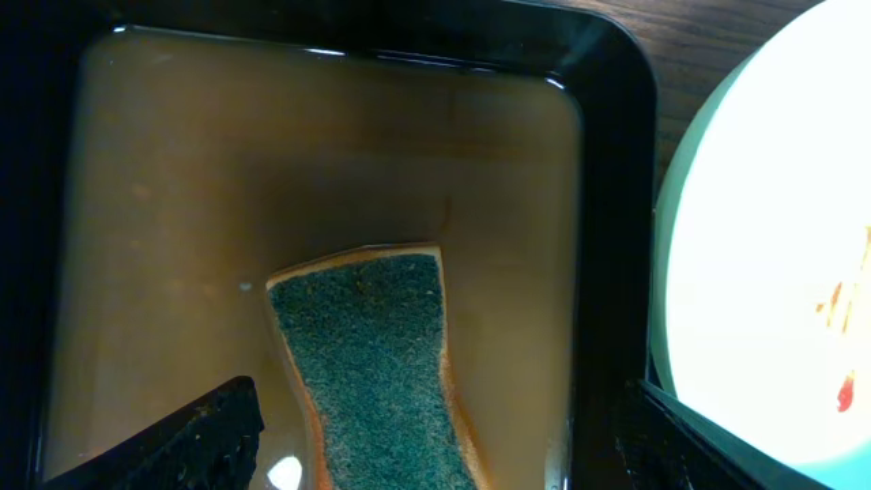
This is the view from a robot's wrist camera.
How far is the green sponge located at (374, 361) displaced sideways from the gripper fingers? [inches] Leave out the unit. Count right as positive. -0.7
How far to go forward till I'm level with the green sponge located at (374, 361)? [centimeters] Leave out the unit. 3.0
